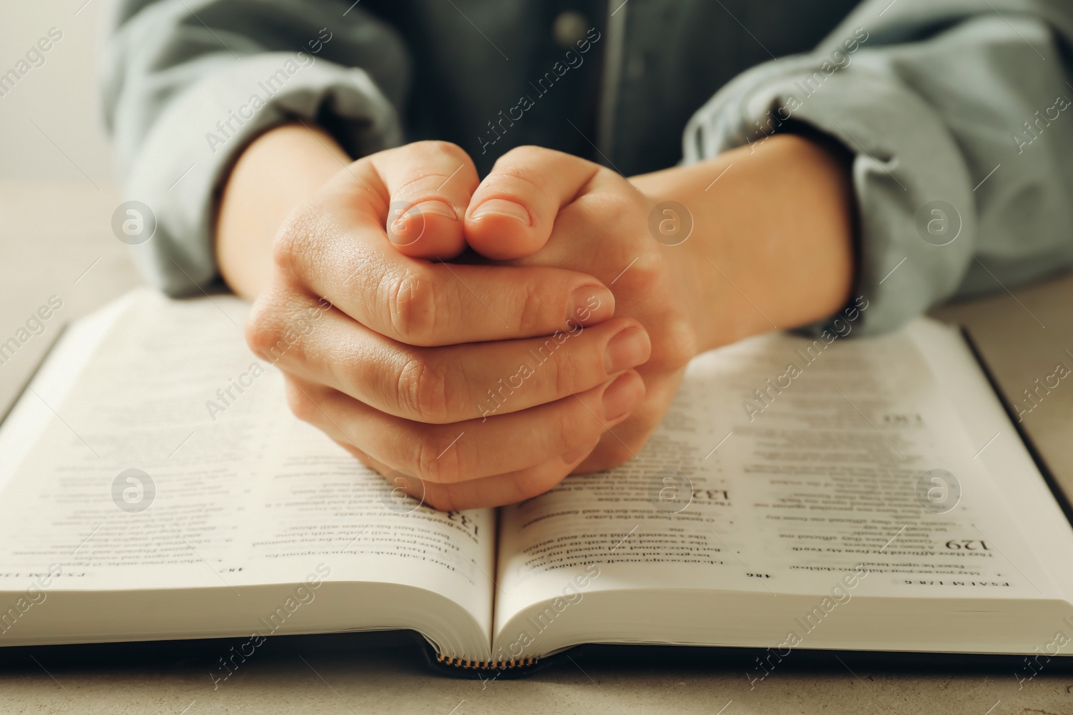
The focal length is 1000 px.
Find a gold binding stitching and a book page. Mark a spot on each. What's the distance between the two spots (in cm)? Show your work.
Gold binding stitching: pixel (484, 663), depth ~ 23.1 cm
Book page: pixel (784, 491), depth ~ 26.8 cm
Gap across the image ~ 8.6 cm
Depth gap = 26.8 - 23.1 = 3.7 cm
Total distance = sqrt(gap across the image**2 + depth gap**2) = sqrt(8.6**2 + 3.7**2) = 9.4 cm
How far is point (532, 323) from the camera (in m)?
0.24
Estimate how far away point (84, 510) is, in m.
0.26
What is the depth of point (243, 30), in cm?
39.9
